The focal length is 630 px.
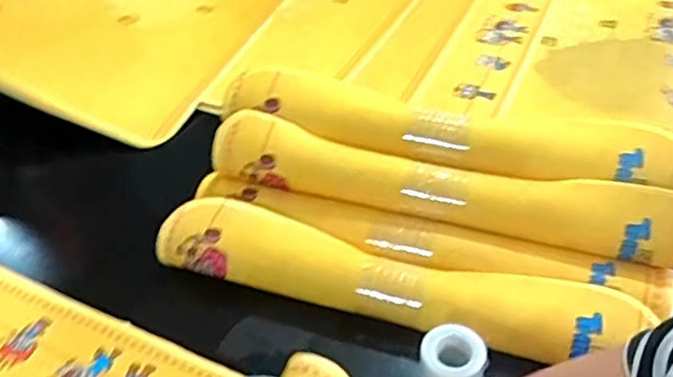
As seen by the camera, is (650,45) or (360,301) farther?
(650,45)

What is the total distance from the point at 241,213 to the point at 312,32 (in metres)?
0.657

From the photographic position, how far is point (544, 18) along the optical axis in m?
1.205

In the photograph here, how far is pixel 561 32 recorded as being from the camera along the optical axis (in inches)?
45.60

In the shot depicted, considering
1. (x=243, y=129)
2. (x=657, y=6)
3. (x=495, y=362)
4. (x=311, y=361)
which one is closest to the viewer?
(x=311, y=361)

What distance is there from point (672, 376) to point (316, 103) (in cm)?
48.4

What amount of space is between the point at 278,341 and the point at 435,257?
0.598 feet

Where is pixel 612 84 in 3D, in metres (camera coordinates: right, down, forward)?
(0.418, -0.157, 0.940)

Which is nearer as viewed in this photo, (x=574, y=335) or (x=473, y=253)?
(x=574, y=335)

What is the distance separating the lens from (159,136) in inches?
38.52

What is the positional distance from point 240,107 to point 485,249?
324 millimetres

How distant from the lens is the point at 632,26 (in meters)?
1.200

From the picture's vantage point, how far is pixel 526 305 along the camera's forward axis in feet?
1.908

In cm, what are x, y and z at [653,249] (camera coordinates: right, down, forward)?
(30.2, 5.8, 58.5)

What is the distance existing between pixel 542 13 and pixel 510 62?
0.231 meters

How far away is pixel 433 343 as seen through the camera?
535 millimetres

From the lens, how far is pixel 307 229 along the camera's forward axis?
0.664 m

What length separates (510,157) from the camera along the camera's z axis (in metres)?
0.654

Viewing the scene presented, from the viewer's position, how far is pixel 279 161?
69.9 centimetres

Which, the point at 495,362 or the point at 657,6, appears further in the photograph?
the point at 657,6

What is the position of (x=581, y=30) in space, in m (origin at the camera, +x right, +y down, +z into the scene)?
(0.465, -0.300, 1.181)

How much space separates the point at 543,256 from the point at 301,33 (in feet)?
2.523

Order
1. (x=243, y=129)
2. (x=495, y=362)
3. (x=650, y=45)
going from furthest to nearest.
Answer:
(x=650, y=45)
(x=243, y=129)
(x=495, y=362)
